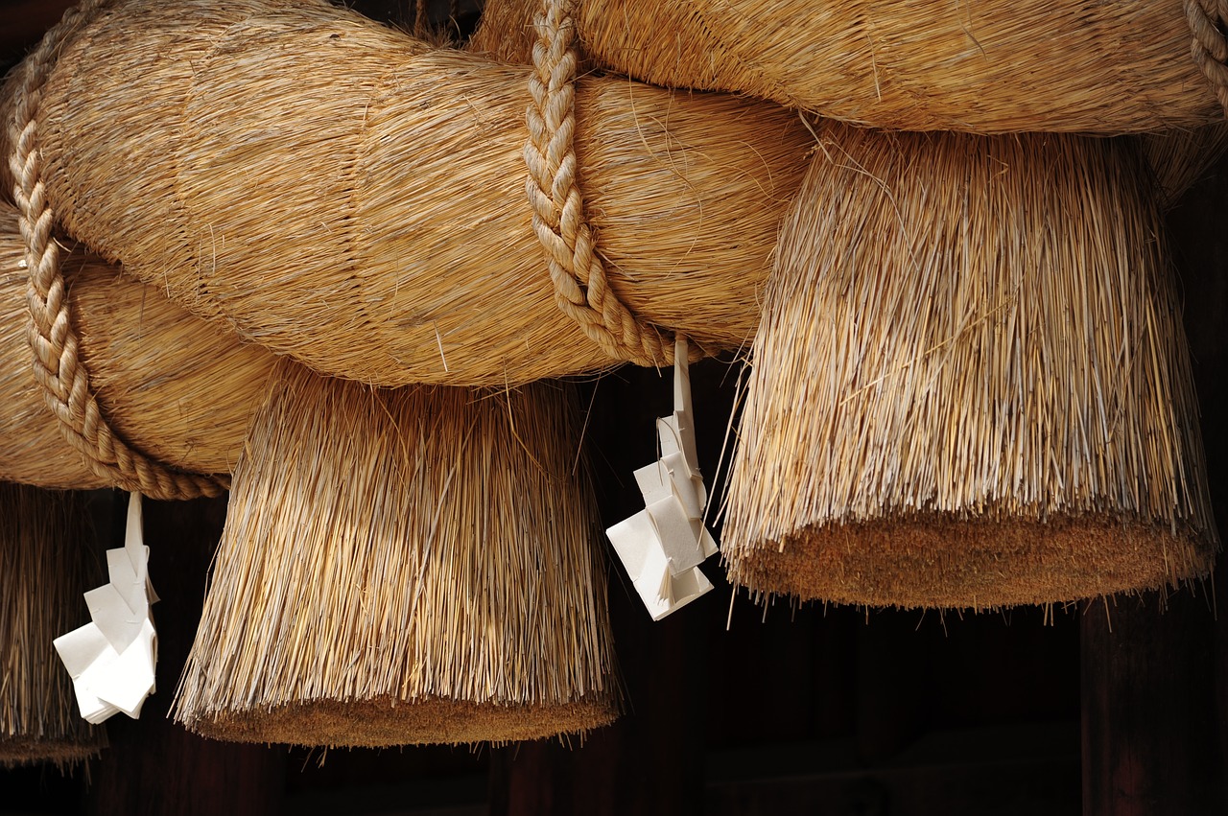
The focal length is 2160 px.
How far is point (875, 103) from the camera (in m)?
3.739
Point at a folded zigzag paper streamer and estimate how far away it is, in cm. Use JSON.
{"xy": [670, 512], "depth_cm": 421.1}
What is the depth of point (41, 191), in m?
4.642
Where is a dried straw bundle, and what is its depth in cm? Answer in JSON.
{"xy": [970, 383], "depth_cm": 363.4}
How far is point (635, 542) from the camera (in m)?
4.213
